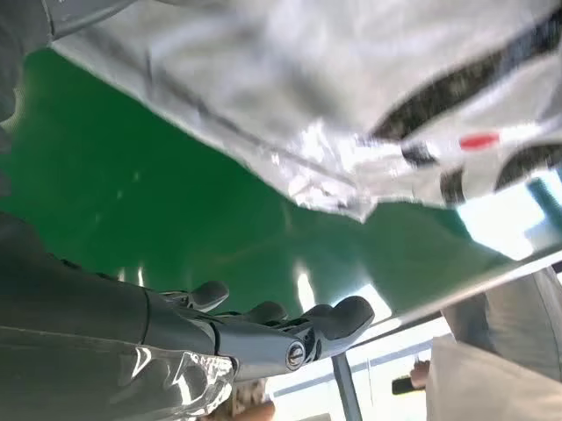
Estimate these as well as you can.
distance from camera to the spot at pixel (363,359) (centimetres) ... 347.5
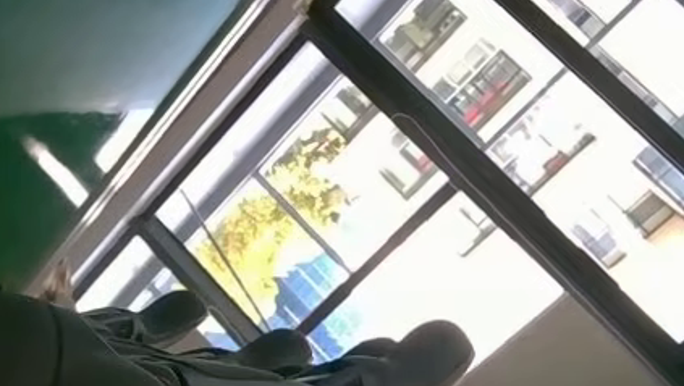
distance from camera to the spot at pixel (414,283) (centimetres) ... 348.2
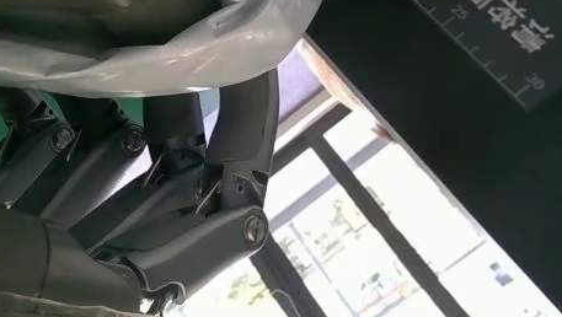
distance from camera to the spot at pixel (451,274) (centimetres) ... 307.2
